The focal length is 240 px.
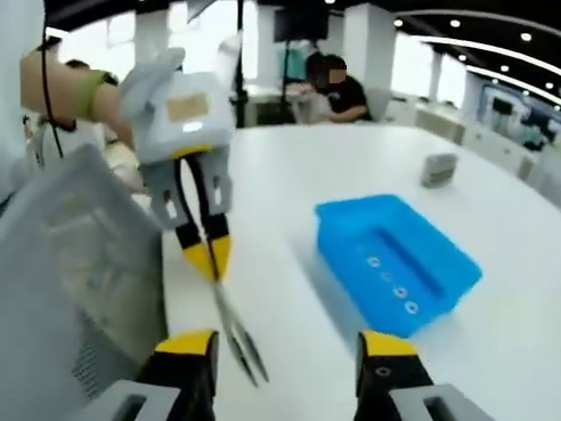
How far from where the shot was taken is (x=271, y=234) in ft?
1.014

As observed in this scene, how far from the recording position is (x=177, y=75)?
0.133m

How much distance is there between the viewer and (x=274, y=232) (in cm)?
31.3

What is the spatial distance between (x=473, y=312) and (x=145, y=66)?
37.0 centimetres

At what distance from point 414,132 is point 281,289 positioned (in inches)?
40.52

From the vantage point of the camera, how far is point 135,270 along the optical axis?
0.761 feet

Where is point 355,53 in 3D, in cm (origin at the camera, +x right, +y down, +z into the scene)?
(113.6, -243.9, 302.6)

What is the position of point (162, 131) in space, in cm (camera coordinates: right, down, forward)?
(-7.2, -4.8, 12.9)

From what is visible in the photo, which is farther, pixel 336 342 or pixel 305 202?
pixel 305 202

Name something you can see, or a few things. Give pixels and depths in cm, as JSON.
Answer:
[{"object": "container", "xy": [367, 229], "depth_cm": 31.0}]

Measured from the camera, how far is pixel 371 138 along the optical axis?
748 millimetres

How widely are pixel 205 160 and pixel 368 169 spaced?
0.404 metres

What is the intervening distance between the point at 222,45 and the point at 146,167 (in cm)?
94.1

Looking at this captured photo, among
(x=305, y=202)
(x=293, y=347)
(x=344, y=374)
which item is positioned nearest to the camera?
(x=344, y=374)

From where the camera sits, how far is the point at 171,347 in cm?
8.1

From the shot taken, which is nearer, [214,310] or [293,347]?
[293,347]

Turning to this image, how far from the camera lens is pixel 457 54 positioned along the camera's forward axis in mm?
3776

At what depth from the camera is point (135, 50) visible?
2.628m
